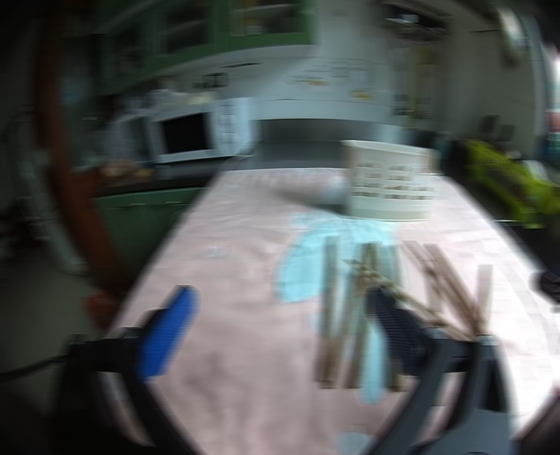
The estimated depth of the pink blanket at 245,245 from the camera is 357 mm.
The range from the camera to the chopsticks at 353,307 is 245 mm.
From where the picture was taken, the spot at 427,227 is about 375 mm away.
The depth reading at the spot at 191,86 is 958 mm.
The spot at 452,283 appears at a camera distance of 253 mm.
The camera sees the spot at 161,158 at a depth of 867 mm.
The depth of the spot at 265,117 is 1065 mm.
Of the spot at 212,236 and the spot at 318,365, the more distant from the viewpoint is the spot at 212,236.
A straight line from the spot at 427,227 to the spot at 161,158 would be 1046 mm long.
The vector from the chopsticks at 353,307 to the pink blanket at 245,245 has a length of 199 mm.
